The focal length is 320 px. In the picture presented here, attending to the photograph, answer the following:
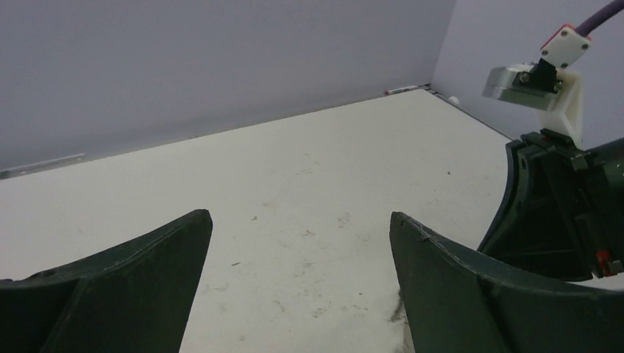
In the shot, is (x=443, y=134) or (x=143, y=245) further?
(x=443, y=134)

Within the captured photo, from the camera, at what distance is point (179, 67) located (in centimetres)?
64.7

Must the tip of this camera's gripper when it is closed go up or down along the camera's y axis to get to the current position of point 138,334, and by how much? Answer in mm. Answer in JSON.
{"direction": "down", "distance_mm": 26}

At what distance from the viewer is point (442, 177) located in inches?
25.59

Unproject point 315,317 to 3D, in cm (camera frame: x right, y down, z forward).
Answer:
(0.7, 17.9, 41.5)

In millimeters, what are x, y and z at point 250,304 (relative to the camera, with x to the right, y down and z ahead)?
(-80, 165, 424)

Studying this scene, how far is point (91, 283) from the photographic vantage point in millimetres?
69

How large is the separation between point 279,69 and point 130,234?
1.582 feet

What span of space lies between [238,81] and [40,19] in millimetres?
349

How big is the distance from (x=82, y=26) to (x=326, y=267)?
0.567 m

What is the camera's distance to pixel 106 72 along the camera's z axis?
58.9 centimetres

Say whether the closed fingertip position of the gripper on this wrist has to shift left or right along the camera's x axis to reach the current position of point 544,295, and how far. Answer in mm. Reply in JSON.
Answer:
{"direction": "right", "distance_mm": 43}

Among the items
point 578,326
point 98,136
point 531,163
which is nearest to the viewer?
point 578,326

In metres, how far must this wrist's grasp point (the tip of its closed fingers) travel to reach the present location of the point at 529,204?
0.177

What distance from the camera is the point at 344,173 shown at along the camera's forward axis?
2.115ft

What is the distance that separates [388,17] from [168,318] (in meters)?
0.879

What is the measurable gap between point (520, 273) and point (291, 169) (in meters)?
0.575

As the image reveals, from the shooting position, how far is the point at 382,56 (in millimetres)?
883

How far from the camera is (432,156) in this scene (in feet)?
2.315

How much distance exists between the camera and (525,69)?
209 millimetres

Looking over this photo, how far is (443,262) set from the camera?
8.8 centimetres

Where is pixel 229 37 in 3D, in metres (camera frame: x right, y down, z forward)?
(-0.166, -0.297, 0.656)

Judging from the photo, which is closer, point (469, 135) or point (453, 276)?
point (453, 276)

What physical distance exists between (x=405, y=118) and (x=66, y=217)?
75.6 centimetres

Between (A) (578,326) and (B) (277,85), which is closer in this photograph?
(A) (578,326)

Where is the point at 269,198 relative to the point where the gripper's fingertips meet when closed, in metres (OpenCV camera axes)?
(-0.068, 0.015, 0.430)

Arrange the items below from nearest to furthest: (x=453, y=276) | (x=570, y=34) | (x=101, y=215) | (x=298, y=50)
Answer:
(x=453, y=276)
(x=570, y=34)
(x=101, y=215)
(x=298, y=50)
